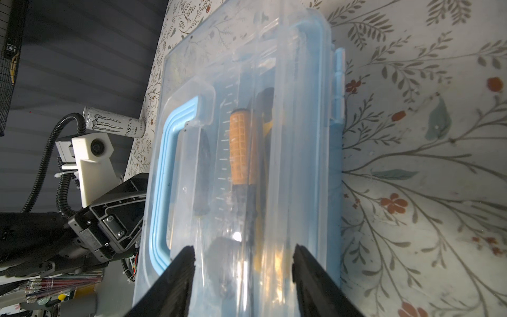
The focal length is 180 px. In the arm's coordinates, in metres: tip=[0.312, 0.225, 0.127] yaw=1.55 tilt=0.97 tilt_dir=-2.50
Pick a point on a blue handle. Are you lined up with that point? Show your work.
Blue handle: at (182, 115)
Spot straight below the gripper: (242, 256)
Error right in the picture ~ -0.055 m
Error up in the picture ~ 0.091 m
Picture right, in the arm's axes = (cos(yaw), sin(yaw)) = (cos(1.55), sin(1.55)) = (0.021, 1.000)
Picture up, in the arm's axes = (-sin(yaw), cos(yaw)) = (-1.000, 0.021)
Move = error right * picture right + error up * picture up = -0.055 * (0.021, 1.000) + 0.091 * (-1.000, 0.021) = (-0.092, -0.053) m
Target = tip + move = (0.312, 0.225) + (-0.092, -0.053) = (0.220, 0.172) m
Length of the move = sqrt((-0.092)**2 + (-0.053)**2) = 0.106 m
Lined up (within 0.02 m)? 0.106 >= 0.02, so no
